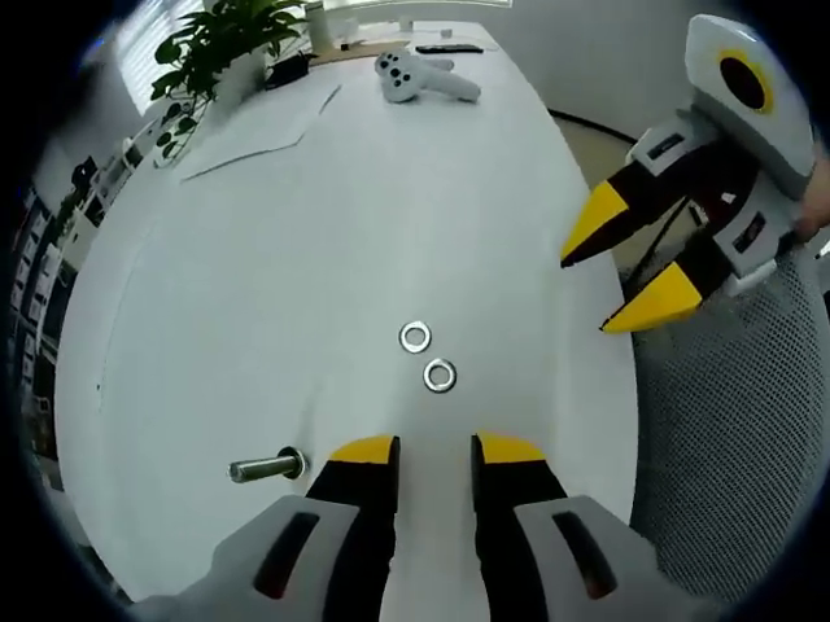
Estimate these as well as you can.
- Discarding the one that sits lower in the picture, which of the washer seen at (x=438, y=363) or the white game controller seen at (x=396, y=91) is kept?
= the white game controller
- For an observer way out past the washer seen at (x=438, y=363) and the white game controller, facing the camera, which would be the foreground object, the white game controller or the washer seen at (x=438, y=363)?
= the white game controller
